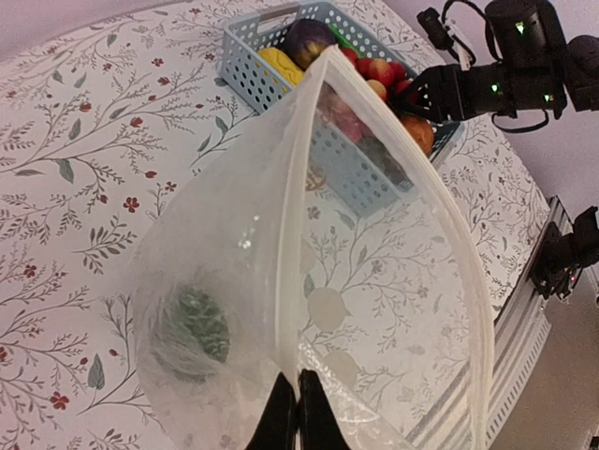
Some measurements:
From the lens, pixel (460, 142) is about 52.1 centimeters away.
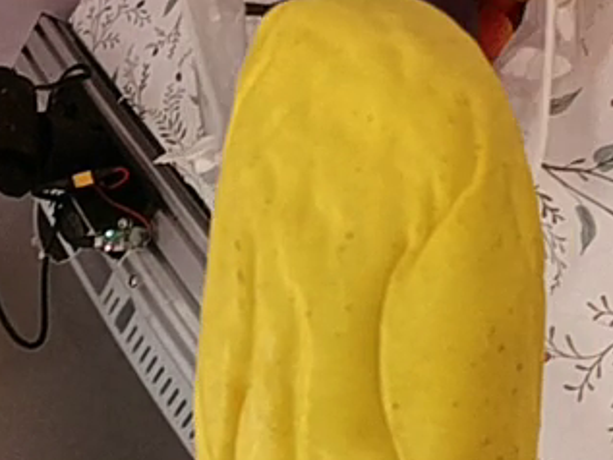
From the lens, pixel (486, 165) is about 7.4 centimeters away.
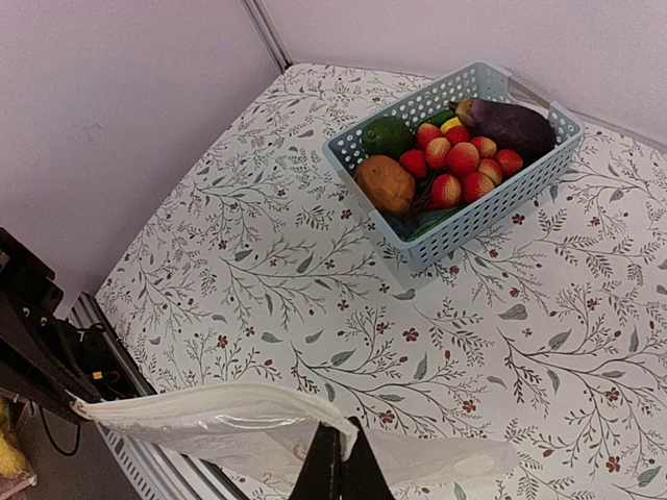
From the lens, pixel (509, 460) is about 28.5 centimeters away.
